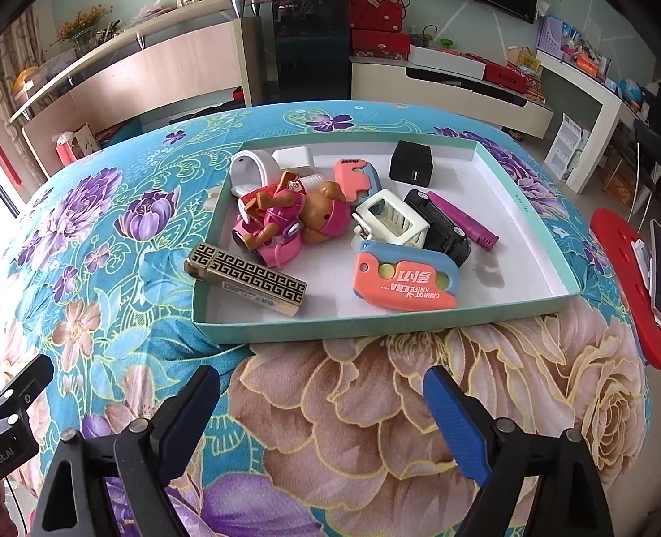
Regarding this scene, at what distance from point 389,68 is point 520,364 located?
4.434ft

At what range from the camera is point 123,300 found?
0.188 metres

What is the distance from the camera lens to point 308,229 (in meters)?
0.205

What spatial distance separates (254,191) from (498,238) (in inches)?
8.74

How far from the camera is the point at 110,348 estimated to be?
0.161 m

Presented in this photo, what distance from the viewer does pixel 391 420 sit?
14.0 cm

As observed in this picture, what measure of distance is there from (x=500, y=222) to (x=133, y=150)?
55.2 cm

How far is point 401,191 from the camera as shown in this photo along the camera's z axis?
26.2 centimetres

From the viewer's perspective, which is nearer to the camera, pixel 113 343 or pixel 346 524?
pixel 346 524

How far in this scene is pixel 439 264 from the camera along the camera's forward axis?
16.9cm

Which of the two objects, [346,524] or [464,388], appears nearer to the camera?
[346,524]

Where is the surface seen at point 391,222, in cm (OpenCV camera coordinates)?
(4.8, -3.7, 21.0)

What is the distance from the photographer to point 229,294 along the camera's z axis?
0.191 meters

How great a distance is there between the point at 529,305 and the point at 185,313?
25.0cm

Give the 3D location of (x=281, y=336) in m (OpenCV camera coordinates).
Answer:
(-0.030, 0.041, 0.162)

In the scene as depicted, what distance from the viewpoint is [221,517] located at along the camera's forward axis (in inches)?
3.93

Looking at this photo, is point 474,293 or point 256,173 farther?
point 256,173

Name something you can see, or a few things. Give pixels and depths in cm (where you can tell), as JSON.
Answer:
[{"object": "red stool", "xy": [621, 272]}, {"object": "gold patterned box", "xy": [244, 277], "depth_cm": 16.6}, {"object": "shallow teal box lid", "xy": [532, 223], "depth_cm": 21.5}, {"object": "purple lighter", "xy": [464, 221], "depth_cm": 22.2}, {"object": "orange-and-blue carrot knife", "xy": [405, 277], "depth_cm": 16.9}, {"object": "white TV cabinet", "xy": [450, 89], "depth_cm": 109.5}]
